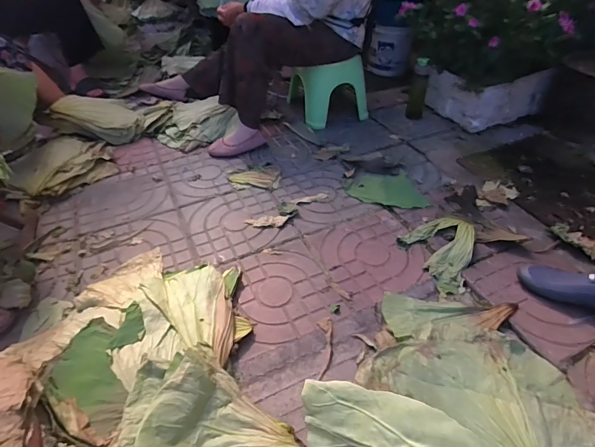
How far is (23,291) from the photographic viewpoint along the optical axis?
3.030 ft

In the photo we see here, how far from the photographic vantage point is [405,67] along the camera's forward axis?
1.938m

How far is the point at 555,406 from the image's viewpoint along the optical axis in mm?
723

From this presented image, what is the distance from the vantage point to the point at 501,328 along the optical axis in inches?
35.11

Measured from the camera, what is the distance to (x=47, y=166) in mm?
1322

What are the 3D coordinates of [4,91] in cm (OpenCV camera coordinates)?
(-92.1, -41.3, 117.6)

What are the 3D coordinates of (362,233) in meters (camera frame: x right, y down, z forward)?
(0.196, 0.030, 1.132)

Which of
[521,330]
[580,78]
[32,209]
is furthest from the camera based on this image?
[580,78]

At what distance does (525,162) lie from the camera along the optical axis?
1.342 metres

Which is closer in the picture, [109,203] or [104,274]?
[104,274]

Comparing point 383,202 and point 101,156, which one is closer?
point 383,202

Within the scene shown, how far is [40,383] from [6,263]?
0.462m

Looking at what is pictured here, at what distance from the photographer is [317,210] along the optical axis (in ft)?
3.931

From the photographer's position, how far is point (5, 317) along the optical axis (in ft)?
2.933

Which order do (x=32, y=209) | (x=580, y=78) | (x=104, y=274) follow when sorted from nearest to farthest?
(x=104, y=274) → (x=32, y=209) → (x=580, y=78)

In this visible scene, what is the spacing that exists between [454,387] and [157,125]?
140.3cm

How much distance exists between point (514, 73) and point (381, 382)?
1.208 metres

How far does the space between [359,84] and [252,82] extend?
475mm

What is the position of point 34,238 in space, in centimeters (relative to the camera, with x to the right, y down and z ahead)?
(-78.7, 4.6, 112.2)

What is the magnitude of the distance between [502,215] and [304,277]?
0.663 m

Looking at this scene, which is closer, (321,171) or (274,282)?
(274,282)

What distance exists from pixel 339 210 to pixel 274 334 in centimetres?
47.8

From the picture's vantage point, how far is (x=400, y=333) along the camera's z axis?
34.23 inches
